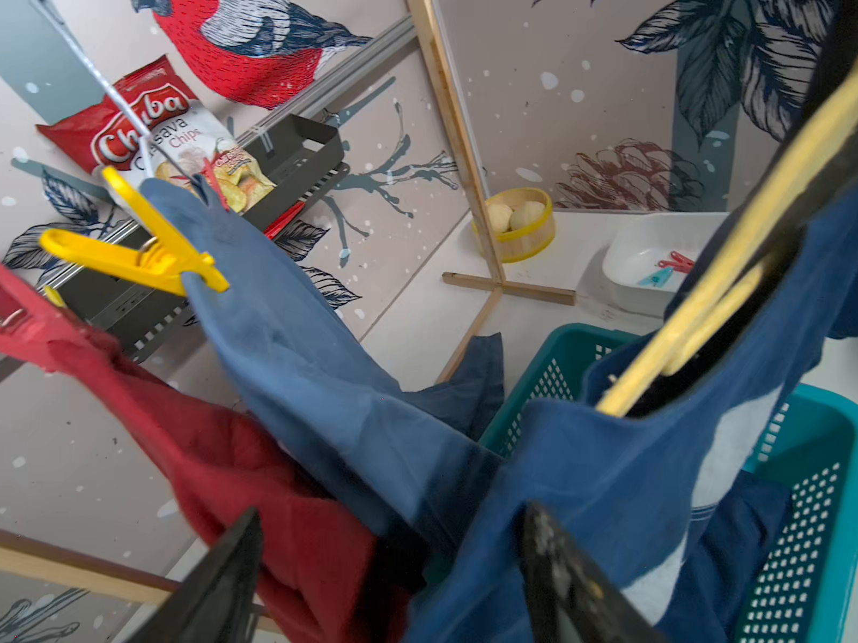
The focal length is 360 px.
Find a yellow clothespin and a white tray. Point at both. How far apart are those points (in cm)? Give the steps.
Yellow clothespin: pixel (154, 266), depth ≈ 12.6 cm
White tray: pixel (651, 235), depth ≈ 59.4 cm
Difference across the image ≈ 52.8 cm
Depth difference = 59.4 - 12.6 = 46.8 cm
Total distance = √(difference across the image² + depth difference²) = √(52.8² + 46.8²) = 70.6 cm
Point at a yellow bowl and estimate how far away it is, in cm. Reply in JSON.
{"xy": [525, 242], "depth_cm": 71.8}
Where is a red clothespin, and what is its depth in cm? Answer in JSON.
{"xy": [36, 324], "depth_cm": 12.1}
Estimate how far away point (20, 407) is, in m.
0.479
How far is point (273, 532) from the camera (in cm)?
12.5
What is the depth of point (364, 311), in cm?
84.3
